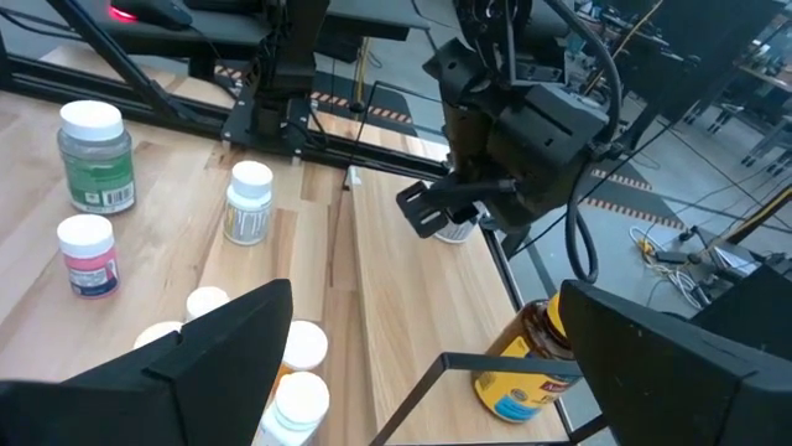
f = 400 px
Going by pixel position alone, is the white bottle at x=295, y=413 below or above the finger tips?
below
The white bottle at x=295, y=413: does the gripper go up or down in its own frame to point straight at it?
down
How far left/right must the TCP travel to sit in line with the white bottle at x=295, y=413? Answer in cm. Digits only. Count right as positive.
-8.1
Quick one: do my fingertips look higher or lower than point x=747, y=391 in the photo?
higher
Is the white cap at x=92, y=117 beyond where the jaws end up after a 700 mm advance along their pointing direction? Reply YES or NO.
NO
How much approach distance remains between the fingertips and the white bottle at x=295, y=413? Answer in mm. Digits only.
127
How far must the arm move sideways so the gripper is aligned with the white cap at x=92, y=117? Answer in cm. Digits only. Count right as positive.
-30.9
